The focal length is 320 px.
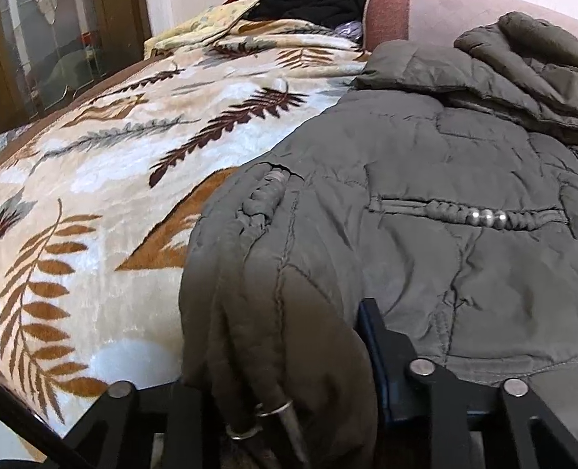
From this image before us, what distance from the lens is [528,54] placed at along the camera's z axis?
251mm

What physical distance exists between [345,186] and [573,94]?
28.5 centimetres

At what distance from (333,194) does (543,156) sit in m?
0.20

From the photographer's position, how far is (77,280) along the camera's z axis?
17.1 cm

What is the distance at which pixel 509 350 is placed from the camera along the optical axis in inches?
3.63

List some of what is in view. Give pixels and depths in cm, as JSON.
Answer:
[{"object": "grey-green quilted jacket", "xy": [473, 216], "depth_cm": 15.3}, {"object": "pink bolster", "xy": [447, 14], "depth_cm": 46.5}, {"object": "drawcord toggle", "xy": [288, 441], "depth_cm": 6.4}, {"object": "leaf-patterned plush blanket", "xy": [89, 202], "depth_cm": 23.2}]

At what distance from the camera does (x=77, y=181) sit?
26.3cm

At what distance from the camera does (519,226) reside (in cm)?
14.7

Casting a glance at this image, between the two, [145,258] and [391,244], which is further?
[145,258]

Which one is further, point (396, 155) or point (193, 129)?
point (193, 129)

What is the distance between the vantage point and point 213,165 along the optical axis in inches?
9.57

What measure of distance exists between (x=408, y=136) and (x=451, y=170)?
0.155ft

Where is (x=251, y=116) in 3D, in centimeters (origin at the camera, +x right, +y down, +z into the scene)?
(-4.0, -11.9, 30.4)

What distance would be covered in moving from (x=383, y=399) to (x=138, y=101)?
1.679ft

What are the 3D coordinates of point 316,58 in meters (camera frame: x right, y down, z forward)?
(0.044, -0.321, 0.510)

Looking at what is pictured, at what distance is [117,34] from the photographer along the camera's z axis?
2.803 feet

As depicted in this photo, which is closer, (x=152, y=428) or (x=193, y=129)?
(x=152, y=428)

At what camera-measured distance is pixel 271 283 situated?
8.2 centimetres
